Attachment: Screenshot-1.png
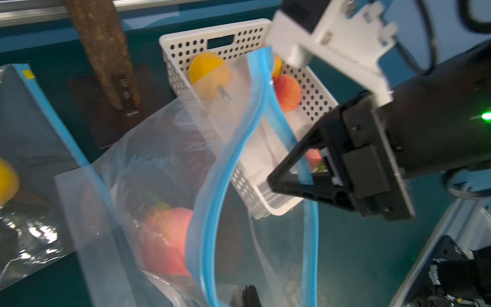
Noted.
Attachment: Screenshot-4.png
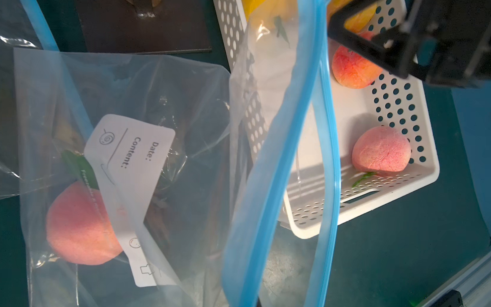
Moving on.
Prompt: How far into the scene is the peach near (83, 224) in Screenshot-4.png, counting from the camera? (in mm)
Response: 190 millimetres.

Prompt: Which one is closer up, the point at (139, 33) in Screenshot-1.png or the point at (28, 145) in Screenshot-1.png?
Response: The point at (28, 145) in Screenshot-1.png.

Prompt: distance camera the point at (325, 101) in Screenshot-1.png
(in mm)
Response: 422 millimetres.

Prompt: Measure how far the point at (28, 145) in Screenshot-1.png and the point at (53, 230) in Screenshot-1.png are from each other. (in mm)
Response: 123 millimetres.

